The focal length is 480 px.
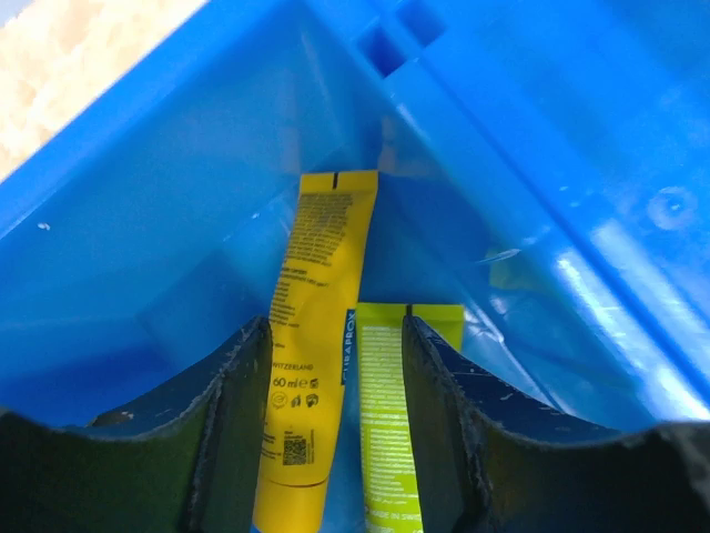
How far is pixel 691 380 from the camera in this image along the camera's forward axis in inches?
3.77

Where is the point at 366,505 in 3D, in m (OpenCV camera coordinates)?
(0.004, 0.096, 0.192)

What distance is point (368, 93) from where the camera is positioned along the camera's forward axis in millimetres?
114

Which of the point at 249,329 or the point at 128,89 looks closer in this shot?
the point at 128,89

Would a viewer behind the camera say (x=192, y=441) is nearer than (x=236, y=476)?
Yes

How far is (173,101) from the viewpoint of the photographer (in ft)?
0.37

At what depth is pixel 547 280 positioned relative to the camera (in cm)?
10.1

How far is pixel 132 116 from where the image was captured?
0.11 meters

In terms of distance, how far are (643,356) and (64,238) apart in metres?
0.14

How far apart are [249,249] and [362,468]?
106 mm

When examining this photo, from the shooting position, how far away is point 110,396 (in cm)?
16.8

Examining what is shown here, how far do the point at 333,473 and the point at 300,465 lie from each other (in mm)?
29

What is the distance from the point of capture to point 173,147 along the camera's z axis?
0.415ft

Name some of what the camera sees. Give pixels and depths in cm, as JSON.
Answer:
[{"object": "yellow toothpaste tube", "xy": [318, 255], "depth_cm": 18.2}, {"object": "green toothpaste tube", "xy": [383, 411], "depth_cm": 19.4}]

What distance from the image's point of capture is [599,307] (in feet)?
0.32

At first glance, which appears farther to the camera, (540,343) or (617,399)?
(540,343)

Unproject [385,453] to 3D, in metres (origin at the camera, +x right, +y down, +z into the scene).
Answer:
(0.012, 0.074, 0.190)

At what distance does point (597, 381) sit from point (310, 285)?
10.1 cm
